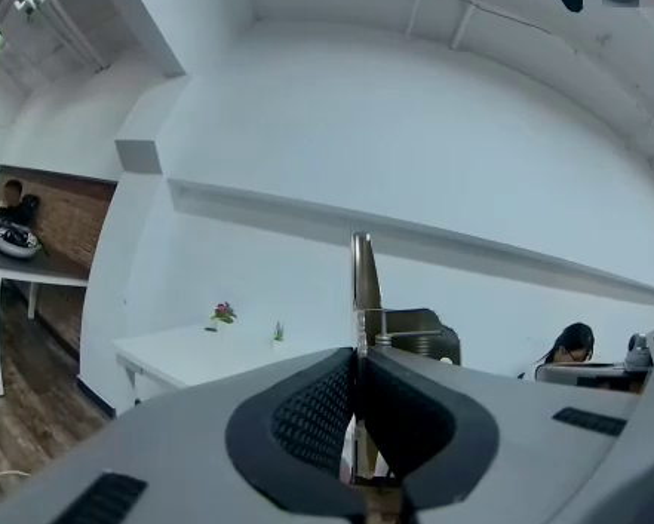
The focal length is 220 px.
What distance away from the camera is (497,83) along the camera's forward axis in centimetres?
115.8

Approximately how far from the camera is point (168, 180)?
1.209 metres

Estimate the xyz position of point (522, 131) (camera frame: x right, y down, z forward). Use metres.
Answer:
(1.393, -0.925, 1.091)

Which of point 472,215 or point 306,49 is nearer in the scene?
point 472,215

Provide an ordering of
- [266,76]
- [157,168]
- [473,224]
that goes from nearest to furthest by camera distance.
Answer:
[473,224], [157,168], [266,76]

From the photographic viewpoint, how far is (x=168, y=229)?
1.310 m

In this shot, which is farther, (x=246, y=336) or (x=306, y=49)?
(x=306, y=49)

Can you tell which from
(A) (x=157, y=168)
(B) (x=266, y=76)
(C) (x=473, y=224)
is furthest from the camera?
(B) (x=266, y=76)

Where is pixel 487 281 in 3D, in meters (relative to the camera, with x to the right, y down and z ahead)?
(0.953, 0.133, 1.148)

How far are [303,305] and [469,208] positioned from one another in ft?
3.446

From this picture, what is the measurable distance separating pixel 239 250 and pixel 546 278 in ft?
6.552

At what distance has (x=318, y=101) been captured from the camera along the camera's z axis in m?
1.195

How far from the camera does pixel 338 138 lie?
1.147 metres

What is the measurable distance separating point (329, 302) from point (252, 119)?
3.889 ft

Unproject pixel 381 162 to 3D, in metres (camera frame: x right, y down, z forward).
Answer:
(0.291, -0.539, 1.113)

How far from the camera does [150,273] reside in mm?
1237

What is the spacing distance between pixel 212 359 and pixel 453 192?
4.524ft

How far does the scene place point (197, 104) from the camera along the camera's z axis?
1.221 m

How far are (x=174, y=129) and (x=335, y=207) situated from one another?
3.685 ft

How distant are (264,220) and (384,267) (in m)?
0.742

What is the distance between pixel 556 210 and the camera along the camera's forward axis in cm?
100.2

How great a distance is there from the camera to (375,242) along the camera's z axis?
1.225m

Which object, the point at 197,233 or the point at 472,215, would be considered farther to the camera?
the point at 197,233
